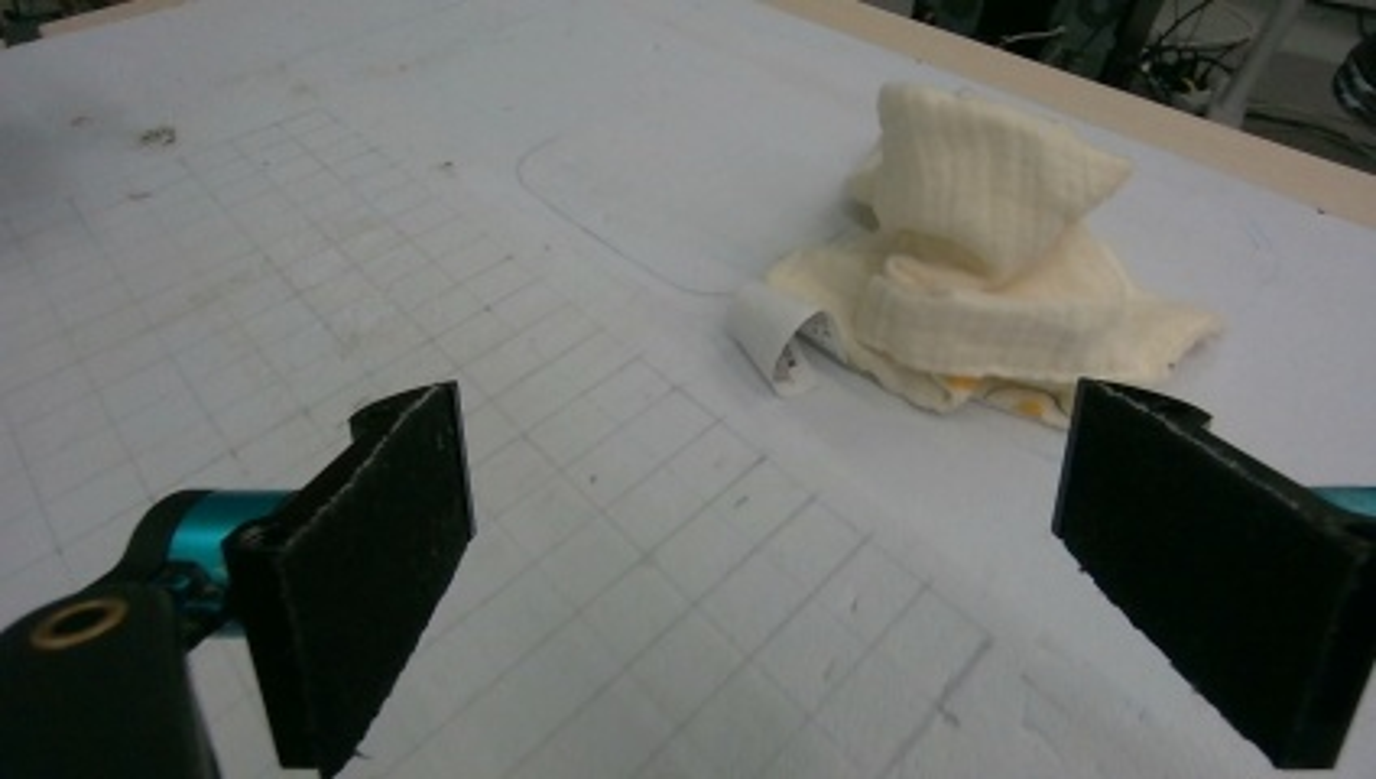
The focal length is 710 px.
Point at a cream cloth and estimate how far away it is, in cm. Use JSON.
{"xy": [988, 306], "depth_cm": 20.0}
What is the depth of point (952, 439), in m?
0.218
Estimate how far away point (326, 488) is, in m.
0.070
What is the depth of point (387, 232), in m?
0.294
